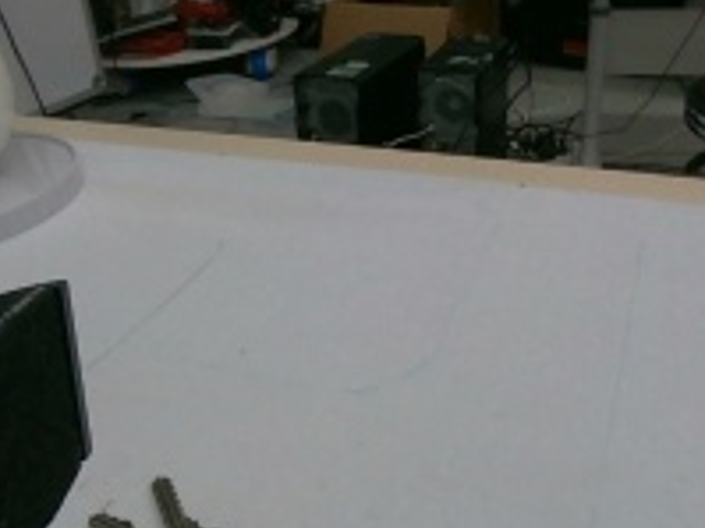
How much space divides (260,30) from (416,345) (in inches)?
118.47

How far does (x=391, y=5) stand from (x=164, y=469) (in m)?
2.62

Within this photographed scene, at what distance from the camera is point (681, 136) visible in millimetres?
2134

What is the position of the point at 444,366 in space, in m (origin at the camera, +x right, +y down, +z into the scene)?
(0.036, 0.040, 0.299)

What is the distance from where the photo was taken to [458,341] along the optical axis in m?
0.31

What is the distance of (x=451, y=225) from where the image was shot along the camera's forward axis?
40.2cm

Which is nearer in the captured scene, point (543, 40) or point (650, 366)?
point (650, 366)

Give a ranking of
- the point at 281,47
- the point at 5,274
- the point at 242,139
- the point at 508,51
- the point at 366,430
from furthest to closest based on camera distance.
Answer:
the point at 281,47
the point at 508,51
the point at 242,139
the point at 5,274
the point at 366,430

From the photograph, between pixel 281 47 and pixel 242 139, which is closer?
pixel 242 139

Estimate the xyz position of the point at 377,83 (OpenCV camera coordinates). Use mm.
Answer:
(57, -408, 1751)

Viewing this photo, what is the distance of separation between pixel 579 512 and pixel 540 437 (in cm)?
3.4

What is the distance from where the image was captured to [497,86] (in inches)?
74.36

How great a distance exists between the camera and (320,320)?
1.095ft

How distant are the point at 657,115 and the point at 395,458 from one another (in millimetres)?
2247

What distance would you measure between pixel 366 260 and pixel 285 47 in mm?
3105

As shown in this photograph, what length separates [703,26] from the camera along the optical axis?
2.27 m

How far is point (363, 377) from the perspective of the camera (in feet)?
0.98

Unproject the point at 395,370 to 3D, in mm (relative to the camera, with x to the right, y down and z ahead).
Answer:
(17, 42, 300)

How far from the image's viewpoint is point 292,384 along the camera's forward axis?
29.6cm

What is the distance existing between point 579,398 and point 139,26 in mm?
3035

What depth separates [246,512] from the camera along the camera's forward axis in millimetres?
243

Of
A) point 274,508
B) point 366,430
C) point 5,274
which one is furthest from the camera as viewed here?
point 5,274

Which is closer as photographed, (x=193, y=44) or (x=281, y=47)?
(x=193, y=44)
